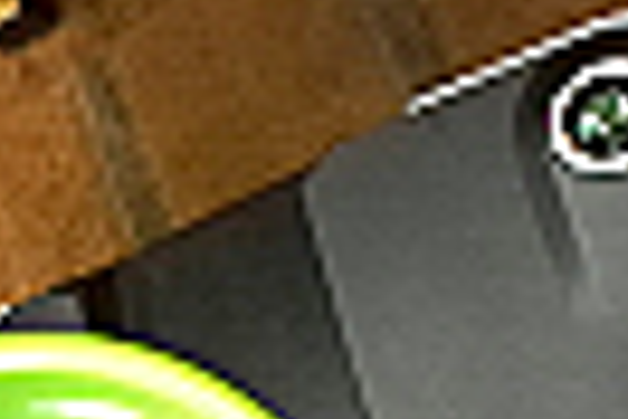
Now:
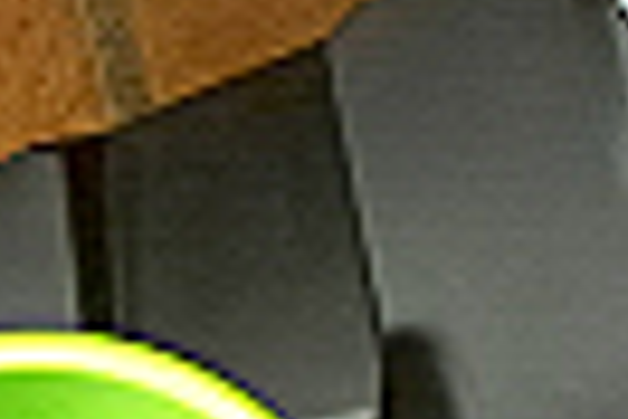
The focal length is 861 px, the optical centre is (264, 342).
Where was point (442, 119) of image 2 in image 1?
[408, 255]
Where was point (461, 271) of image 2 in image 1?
[440, 392]
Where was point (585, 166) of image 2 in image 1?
[539, 290]
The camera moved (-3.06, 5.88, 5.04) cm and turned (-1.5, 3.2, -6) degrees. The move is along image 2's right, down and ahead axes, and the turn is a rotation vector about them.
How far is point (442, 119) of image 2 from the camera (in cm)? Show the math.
Match in image 1: (408, 255)
Lens distortion: small
Without the rotation = (408, 255) rotated by (1.5, -3.2, 6) degrees = (369, 246)
Parallax in y = 246 - 119 = 127 px
Pixels from centre = 246 - 342 = -96 px
Depth = (focal length × move down - pixels from centre × move ahead) / parallax = (861 × 5.88 - (-96) × 5.04) / 127 = (5062.68 - (-483.84)) / 127 = 5546.52 / 127 = 43.7 cm
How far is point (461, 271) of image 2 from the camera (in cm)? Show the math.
Match in image 1: (440, 392)
Lens distortion: small
Without the rotation = (440, 392) rotated by (1.5, -3.2, 6) degrees = (385, 384)
Parallax in y = 384 - 271 = 113 px
Pixels from centre = 384 - 342 = 42 px
Depth = (focal length × move down - pixels from centre × move ahead) / parallax = (861 × 5.88 - 42 × 5.04) / 113 = (5062.68 - 211.68) / 113 = 4851 / 113 = 42.9 cm
